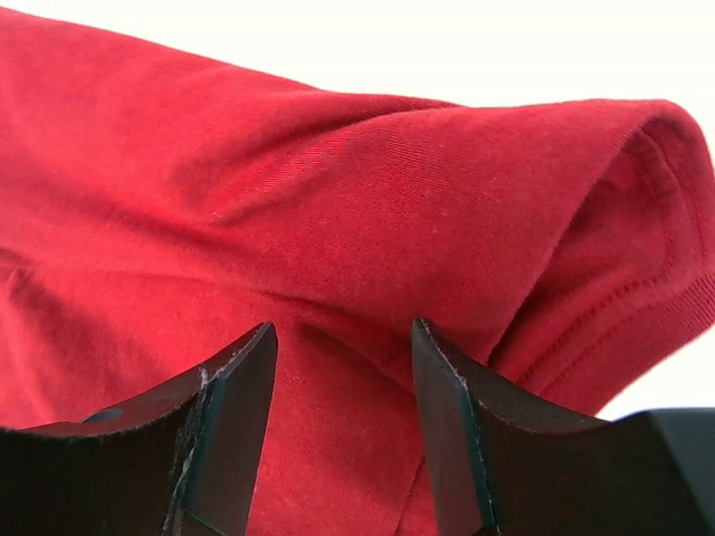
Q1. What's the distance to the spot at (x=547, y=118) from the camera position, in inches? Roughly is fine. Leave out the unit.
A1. 5

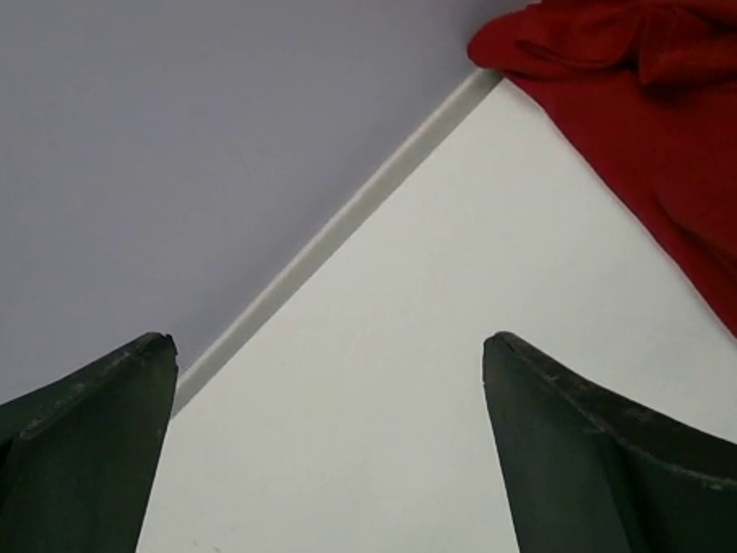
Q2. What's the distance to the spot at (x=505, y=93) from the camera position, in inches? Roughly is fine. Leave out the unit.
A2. 19

